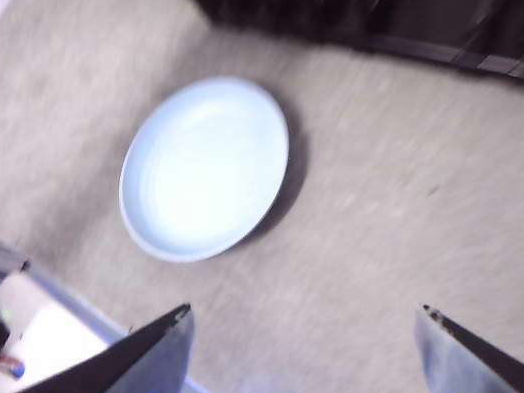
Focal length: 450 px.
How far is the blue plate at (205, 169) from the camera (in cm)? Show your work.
Actual size ≈ 20.2 cm
Edges: (160, 258), (248, 81)
Size in pixels = √((248 − 160)² + (258 − 81)²) = 198 px
Distance from the camera = focal length × actual size / size in pixels = 450 × 20.2 / 198 = 45.9 cm
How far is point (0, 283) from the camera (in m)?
0.55
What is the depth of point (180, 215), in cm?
48.1
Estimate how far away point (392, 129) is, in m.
0.42
